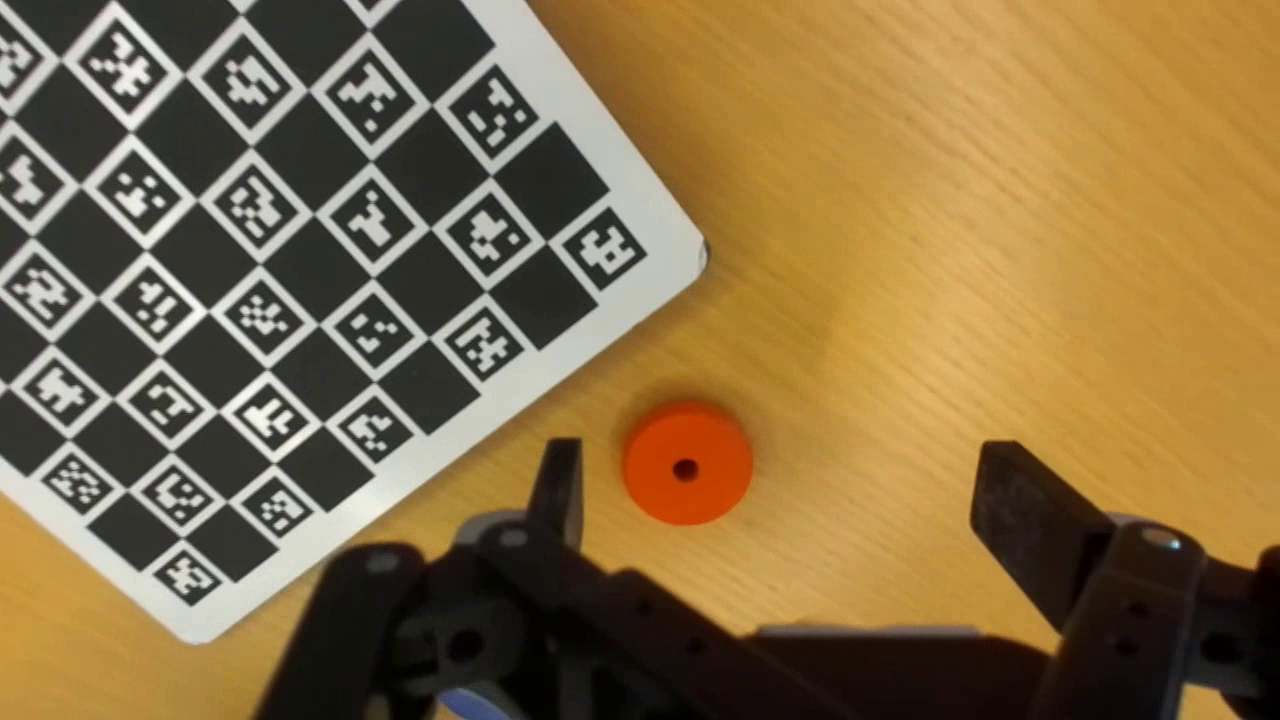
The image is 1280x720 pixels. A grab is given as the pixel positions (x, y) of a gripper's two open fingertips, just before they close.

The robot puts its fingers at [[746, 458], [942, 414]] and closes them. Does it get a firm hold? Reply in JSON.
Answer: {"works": false, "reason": "finger_hits_object"}

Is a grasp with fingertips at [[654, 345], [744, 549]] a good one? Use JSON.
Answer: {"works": true}

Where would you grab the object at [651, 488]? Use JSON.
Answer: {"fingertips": [[589, 473], [784, 442]]}

